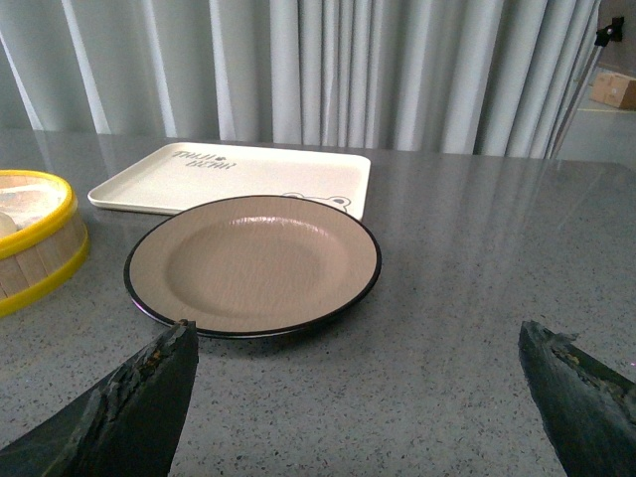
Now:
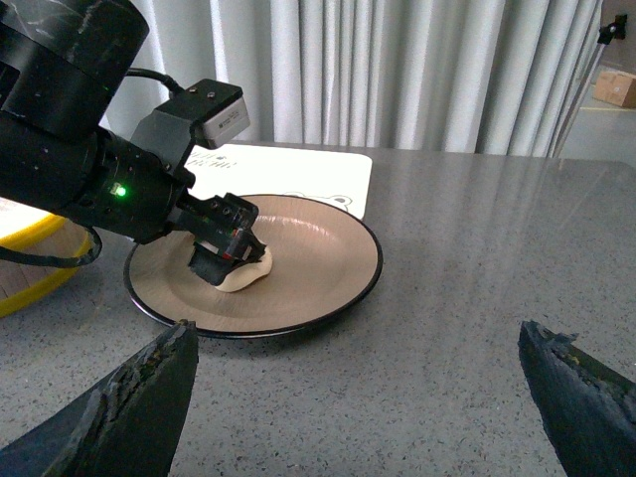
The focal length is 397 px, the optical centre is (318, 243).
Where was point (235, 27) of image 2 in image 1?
[234, 28]
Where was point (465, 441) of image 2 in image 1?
[463, 440]
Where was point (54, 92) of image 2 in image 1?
moved
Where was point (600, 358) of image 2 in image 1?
[597, 358]
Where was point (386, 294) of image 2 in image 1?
[384, 295]
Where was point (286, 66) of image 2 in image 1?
[285, 67]
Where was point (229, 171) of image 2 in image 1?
[228, 172]
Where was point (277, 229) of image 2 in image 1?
[276, 229]
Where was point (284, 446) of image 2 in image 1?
[284, 446]
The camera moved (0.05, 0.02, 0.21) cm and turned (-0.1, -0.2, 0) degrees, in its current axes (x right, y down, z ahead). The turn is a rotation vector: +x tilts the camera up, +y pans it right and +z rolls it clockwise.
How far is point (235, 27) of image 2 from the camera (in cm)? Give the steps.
Same point in image 1: (234, 28)
Lens distortion: small
With the camera's turn undone = (234, 28) rotated by (0.1, 0.2, 0) degrees = (235, 27)
Shift in x = 235 - 235 = 0 px, too small to triangulate
Depth ~ 67.2 cm
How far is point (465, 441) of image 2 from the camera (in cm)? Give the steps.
Same point in image 1: (463, 440)
Lens distortion: small
With the camera's turn undone = (463, 440) rotated by (0.1, 0.2, 0) degrees = (464, 439)
Shift in y = 439 - 441 = -2 px, too small to triangulate
Depth ~ 24.6 cm
